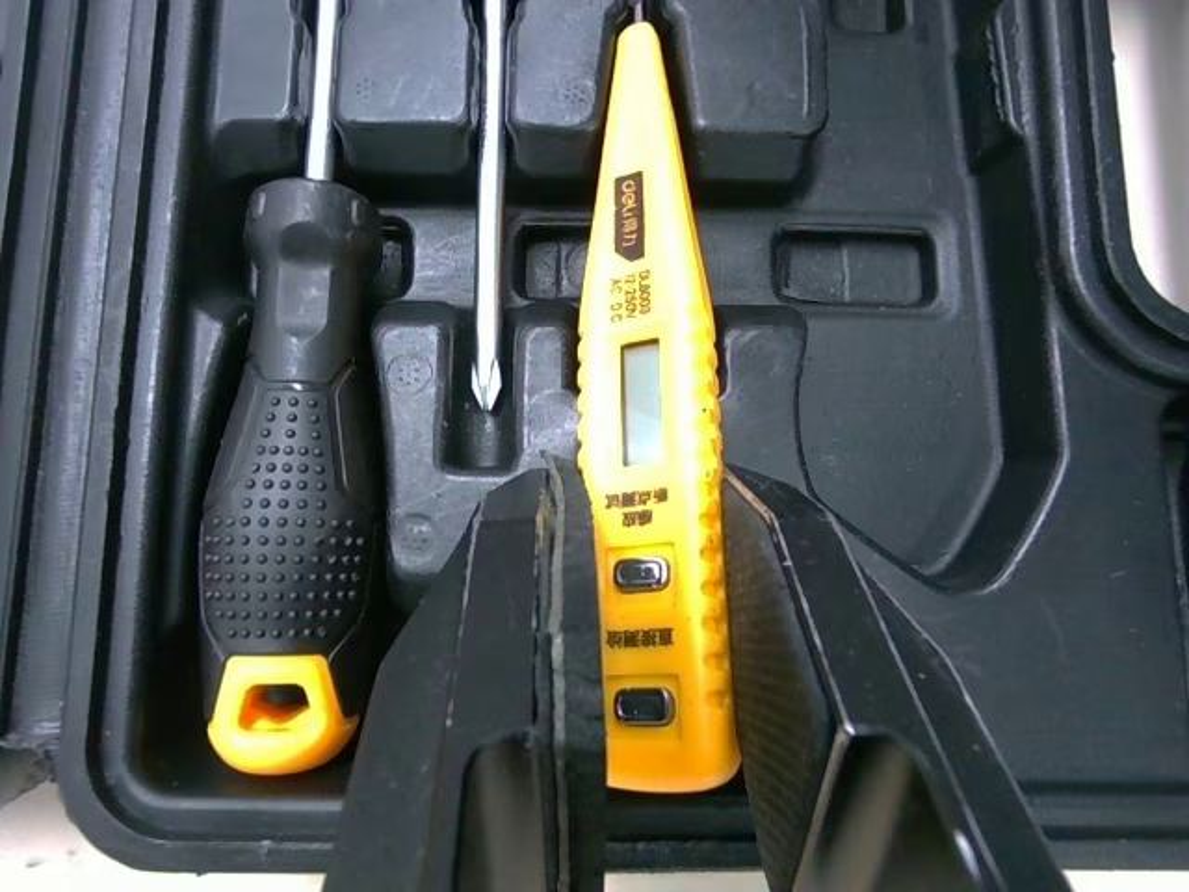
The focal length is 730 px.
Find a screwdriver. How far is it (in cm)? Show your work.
Position in the image: (651, 426)
Edge pixels: (579, 400), (718, 393)
Size in the image = sqrt((718 - 579)**2 + (400 - 393)**2) = 139 px
Real size ~ 1.8 cm
Depth = focal length * real size / size in the image = 730 * 1.8 / 139 = 9.5 cm
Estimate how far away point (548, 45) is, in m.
0.11
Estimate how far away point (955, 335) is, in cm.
11.8
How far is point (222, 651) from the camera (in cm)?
9.5
